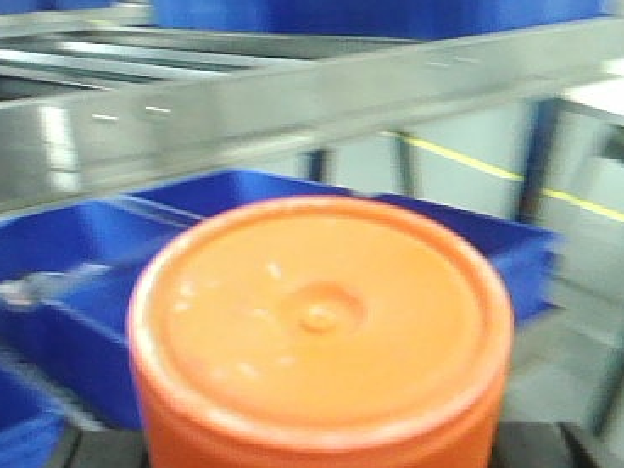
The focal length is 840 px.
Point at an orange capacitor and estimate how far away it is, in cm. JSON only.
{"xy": [324, 436], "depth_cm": 8.0}
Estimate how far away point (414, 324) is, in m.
0.09
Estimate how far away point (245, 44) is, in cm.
129.6
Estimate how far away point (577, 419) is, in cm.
202.5
